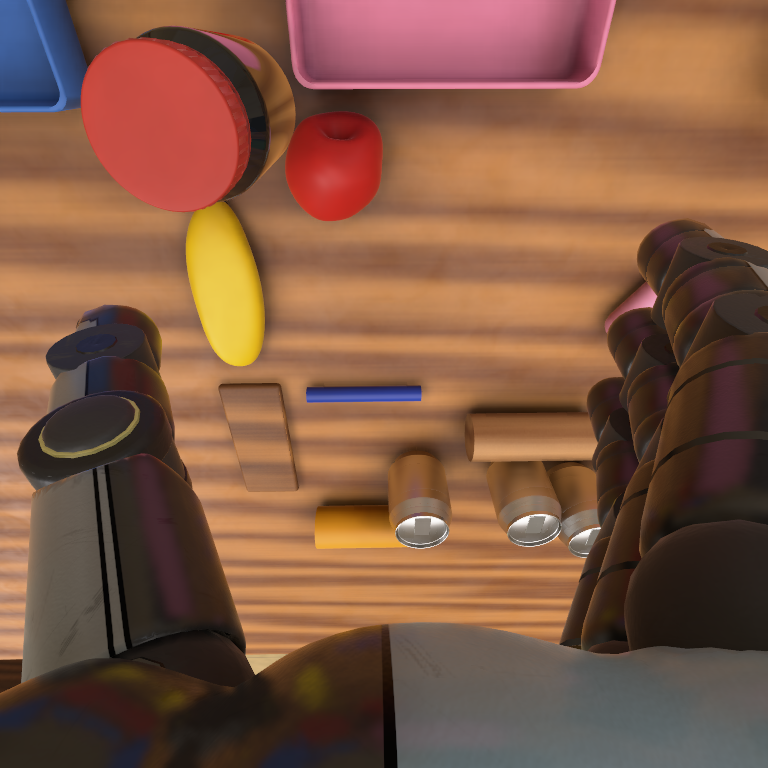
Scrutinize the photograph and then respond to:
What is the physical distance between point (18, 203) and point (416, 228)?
0.269 metres

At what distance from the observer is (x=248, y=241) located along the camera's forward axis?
1.028 ft

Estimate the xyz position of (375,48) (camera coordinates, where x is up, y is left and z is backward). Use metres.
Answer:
(0.189, 0.005, -0.247)

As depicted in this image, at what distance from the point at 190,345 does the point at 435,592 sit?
461 millimetres

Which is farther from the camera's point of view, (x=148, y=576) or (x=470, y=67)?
(x=470, y=67)

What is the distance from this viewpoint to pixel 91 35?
0.244m

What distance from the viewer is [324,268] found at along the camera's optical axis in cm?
32.6

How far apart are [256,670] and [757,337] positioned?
302.8 cm

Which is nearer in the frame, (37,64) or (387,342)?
(37,64)

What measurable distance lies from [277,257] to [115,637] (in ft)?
0.959

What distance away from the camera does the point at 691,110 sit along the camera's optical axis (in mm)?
271

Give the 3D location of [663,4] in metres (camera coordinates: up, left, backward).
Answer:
(0.208, -0.153, -0.241)

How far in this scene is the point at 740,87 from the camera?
0.866ft

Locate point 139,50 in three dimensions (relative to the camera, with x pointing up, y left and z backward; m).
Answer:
(0.116, 0.085, -0.152)

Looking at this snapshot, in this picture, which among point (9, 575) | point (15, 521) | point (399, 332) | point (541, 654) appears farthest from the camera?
point (9, 575)

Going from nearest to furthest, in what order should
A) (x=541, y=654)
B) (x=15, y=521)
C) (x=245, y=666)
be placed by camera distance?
(x=541, y=654) → (x=245, y=666) → (x=15, y=521)

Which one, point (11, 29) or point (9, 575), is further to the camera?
point (9, 575)

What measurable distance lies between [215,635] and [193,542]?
17mm

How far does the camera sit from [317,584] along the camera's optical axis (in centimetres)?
58.6

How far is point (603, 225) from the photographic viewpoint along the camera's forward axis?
0.311 meters

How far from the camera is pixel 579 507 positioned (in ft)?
1.328

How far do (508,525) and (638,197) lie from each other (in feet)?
0.905

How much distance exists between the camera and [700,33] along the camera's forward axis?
0.248 meters
